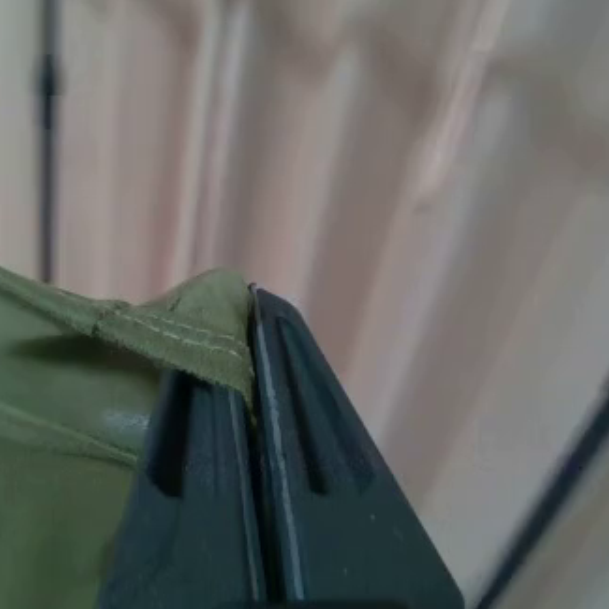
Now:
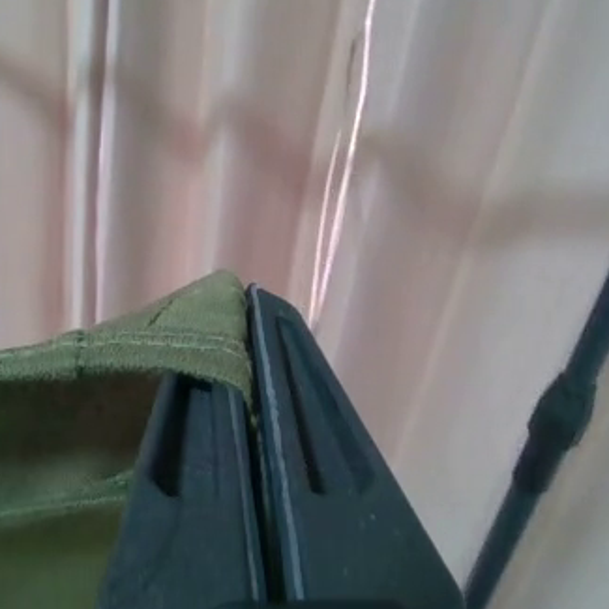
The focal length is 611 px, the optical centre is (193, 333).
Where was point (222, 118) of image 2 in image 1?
[349, 37]
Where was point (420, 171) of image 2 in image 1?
[550, 96]
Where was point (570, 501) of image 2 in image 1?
out of view
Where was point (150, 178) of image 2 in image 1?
[271, 96]
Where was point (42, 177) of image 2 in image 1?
[167, 91]
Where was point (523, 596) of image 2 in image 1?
[602, 542]
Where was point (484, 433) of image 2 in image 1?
[582, 372]
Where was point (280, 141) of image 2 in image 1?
[405, 61]
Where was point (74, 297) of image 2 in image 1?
[186, 211]
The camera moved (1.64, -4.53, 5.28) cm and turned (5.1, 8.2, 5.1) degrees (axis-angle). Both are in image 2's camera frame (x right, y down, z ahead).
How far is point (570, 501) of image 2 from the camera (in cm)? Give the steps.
Same point in image 1: out of view, so can't triangulate
Depth by eye ≈ 77.4 cm
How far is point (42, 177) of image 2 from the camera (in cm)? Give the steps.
Same point in image 1: (167, 91)
Lens distortion: small
Without the rotation = (167, 91) rotated by (-5.1, -8.2, -5.1) degrees = (62, 155)
Parallax in y = 155 - 177 = -22 px
Pixels from centre = 155 - 333 = -178 px
Depth = (focal length · move down - pixels from centre · move ahead) / parallax = (611 · (-4.53) - (-178) · 5.28) / (-22) = (-2767.83 - (-939.84)) / (-22) = -1827.99 / (-22) = 83.1 cm
